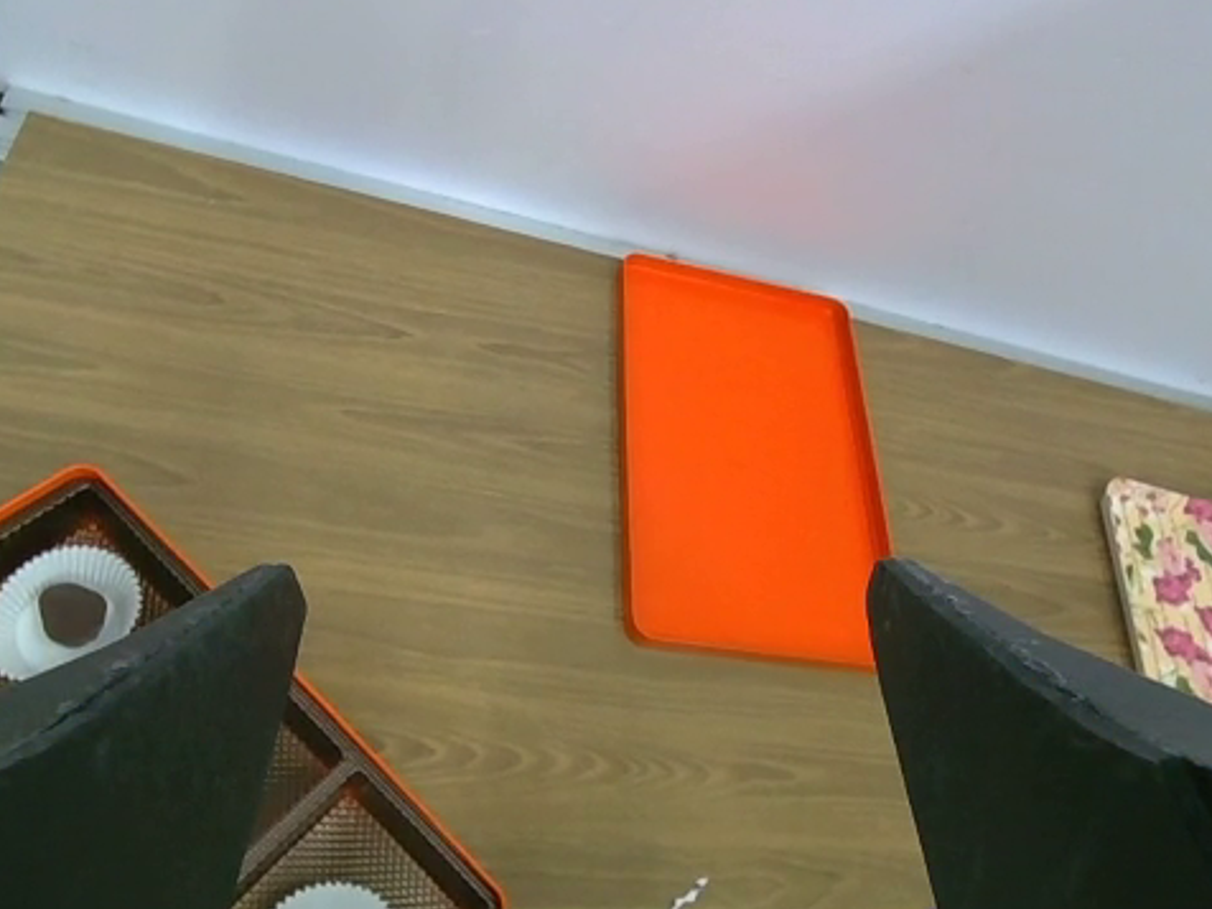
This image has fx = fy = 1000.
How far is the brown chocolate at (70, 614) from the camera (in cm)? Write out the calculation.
True size ≈ 3.0 cm
Endpoints: (42, 614), (105, 614)
Size in the image = 105 - 42 = 63 px
Depth = focal length × true size / size in the image = 1000 × 3.0 / 63 = 47.6 cm
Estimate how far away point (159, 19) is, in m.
0.636
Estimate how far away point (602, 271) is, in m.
0.775
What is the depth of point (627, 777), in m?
0.582
